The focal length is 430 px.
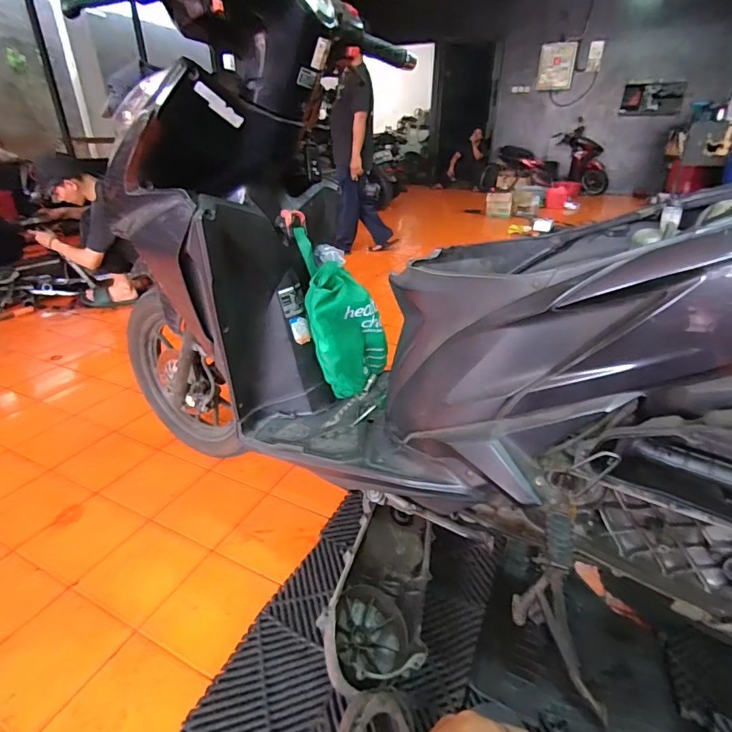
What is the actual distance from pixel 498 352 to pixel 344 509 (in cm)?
67.1

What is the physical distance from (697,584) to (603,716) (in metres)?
0.254

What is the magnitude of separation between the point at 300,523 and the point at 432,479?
1.578ft

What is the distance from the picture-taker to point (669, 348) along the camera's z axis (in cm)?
48.7

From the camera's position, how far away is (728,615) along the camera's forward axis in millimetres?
650

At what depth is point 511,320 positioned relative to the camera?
0.577 meters

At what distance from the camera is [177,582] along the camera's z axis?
2.991 feet

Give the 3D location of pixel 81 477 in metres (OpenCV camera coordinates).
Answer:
(-0.785, 0.307, 1.192)

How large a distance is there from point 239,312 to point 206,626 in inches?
23.76

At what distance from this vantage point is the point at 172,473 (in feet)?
4.042

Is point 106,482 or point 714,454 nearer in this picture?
point 714,454

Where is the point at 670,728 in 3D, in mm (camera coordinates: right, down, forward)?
(482, 574, 684)

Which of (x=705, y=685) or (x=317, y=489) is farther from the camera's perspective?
(x=317, y=489)

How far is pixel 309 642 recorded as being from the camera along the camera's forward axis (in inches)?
32.05

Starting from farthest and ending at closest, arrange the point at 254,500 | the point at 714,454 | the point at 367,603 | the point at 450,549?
the point at 254,500
the point at 450,549
the point at 367,603
the point at 714,454

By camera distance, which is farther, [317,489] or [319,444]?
[317,489]

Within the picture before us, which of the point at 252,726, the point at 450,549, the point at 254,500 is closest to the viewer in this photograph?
the point at 252,726

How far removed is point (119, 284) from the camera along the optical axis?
2520 millimetres

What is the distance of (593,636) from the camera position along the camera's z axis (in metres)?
0.804

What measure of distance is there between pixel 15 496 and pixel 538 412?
1299 millimetres

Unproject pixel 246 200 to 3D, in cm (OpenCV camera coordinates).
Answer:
(-22.6, -31.3, 81.8)

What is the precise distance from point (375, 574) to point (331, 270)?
62.2 centimetres

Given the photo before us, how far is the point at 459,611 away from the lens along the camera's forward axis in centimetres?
86.4
